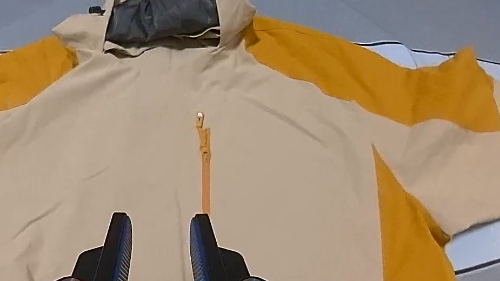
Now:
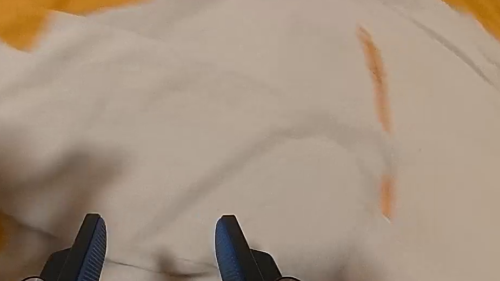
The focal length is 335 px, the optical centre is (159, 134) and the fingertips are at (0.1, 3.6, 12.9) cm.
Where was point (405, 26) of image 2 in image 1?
[237, 106]
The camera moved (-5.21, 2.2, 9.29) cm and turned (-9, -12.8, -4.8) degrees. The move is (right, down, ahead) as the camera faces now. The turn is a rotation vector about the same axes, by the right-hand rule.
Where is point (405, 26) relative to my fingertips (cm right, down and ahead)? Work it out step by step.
Same point in image 1: (237, 106)
Lens distortion: too large to triangulate
Estimated depth ≈ 22.1 cm
Right of the camera ≈ 21.4 cm
Down from the camera ≈ -9.4 cm
Offset = (right, down, depth) − fingertips = (21.4, -9.4, 22.1) − (0.1, 3.6, 12.9) = (21.3, -13.0, 9.2) cm
If I closed now, would that point be between the fingertips? no
